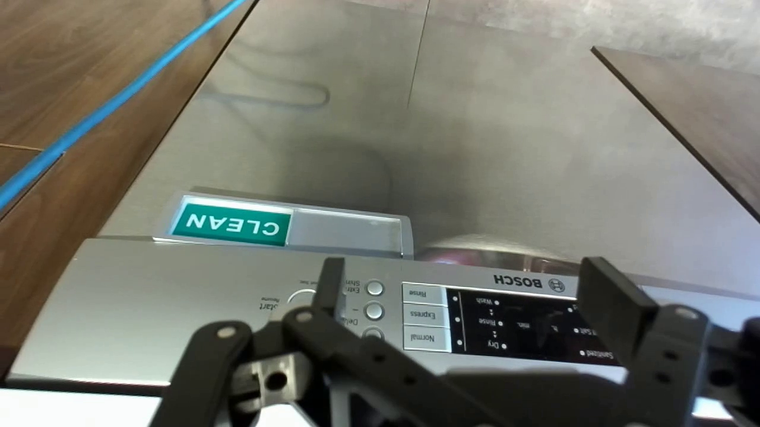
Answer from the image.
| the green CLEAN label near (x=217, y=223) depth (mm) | 306 |
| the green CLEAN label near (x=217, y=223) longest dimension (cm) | 7.5 |
